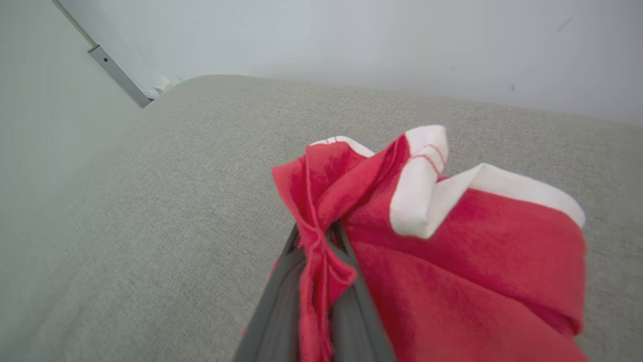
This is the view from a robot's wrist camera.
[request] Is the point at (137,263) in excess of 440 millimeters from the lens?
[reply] no
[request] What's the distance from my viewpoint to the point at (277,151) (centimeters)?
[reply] 24.3 centimeters
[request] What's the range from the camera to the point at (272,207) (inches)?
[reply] 7.9 inches
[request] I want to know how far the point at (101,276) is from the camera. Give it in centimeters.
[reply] 21.4 centimeters
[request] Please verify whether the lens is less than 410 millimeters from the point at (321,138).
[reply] yes
